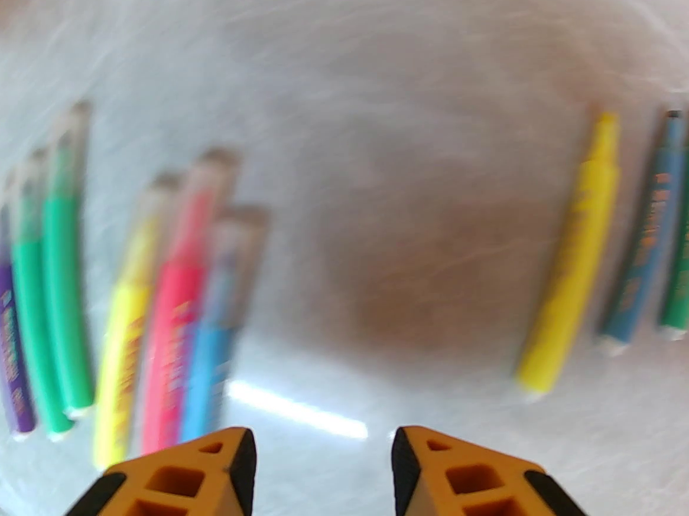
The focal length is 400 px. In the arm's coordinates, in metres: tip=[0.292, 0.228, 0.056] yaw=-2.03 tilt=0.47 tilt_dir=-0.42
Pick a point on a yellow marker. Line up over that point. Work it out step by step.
Yellow marker: pixel (587, 223)
Spot straight below the gripper: (323, 365)
Offset right in the picture ≈ 0.103 m
Offset up in the picture ≈ 0.052 m
Picture right, in the arm's axes = (cos(yaw), sin(yaw)) = (cos(-2.03), sin(-2.03)) = (-0.443, -0.896)
Picture up, in the arm's axes = (-sin(yaw), cos(yaw)) = (0.896, -0.443)
Move = offset right * picture right + offset up * picture up = 0.103 * (-0.443, -0.896) + 0.052 * (0.896, -0.443) = (0.001, -0.115) m
Target = tip + move = (0.292, 0.228) + (0.001, -0.115) = (0.293, 0.113) m
Distance to move = sqrt(0.001^2 + (-0.115)^2) = 0.115 m
Already lined up (within 0.02 m)? 0.115 >= 0.02, so no
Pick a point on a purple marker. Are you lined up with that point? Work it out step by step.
Purple marker: pixel (12, 374)
Spot straight below the gripper: (323, 365)
Offset right in the picture ≈ -0.155 m
Offset up in the picture ≈ -0.020 m
Picture right, in the arm's axes = (cos(yaw), sin(yaw)) = (cos(-2.03), sin(-2.03)) = (-0.443, -0.896)
Picture up, in the arm's axes = (-sin(yaw), cos(yaw)) = (0.896, -0.443)
Move = offset right * picture right + offset up * picture up = -0.155 * (-0.443, -0.896) + (-0.020) * (0.896, -0.443) = (0.051, 0.148) m
Target = tip + move = (0.292, 0.228) + (0.051, 0.148) = (0.343, 0.376) m
Distance to move = sqrt(0.051^2 + 0.148^2) = 0.157 m
Lined up (within 0.02 m)? 0.157 >= 0.02, so no
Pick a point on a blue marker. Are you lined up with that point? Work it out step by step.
Blue marker: pixel (236, 237)
Spot straight below the gripper: (323, 365)
Offset right in the picture ≈ -0.032 m
Offset up in the picture ≈ 0.048 m
Picture right, in the arm's axes = (cos(yaw), sin(yaw)) = (cos(-2.03), sin(-2.03)) = (-0.443, -0.896)
Picture up, in the arm's axes = (-sin(yaw), cos(yaw)) = (0.896, -0.443)
Move = offset right * picture right + offset up * picture up = -0.032 * (-0.443, -0.896) + 0.048 * (0.896, -0.443) = (0.057, 0.007) m
Target = tip + move = (0.292, 0.228) + (0.057, 0.007) = (0.349, 0.235) m
Distance to move = sqrt(0.057^2 + 0.007^2) = 0.057 m
Lined up (within 0.02 m)? 0.057 >= 0.02, so no
